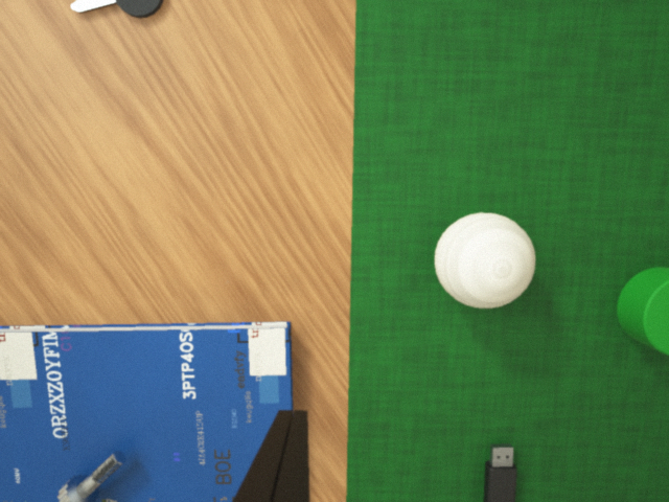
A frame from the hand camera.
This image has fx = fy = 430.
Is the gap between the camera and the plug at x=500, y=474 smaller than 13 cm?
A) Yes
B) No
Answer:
B
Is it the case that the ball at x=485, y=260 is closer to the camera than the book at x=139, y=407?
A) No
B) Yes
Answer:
B
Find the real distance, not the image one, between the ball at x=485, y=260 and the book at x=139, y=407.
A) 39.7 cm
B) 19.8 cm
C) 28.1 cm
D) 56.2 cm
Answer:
B
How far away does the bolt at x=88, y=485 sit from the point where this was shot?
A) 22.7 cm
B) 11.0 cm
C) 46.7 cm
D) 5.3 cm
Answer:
A
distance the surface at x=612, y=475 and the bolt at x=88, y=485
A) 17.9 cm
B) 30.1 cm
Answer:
B
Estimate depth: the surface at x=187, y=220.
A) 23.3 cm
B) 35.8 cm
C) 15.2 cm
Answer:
A
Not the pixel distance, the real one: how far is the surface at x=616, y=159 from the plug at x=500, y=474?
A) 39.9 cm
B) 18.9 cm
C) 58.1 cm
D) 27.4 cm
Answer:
B
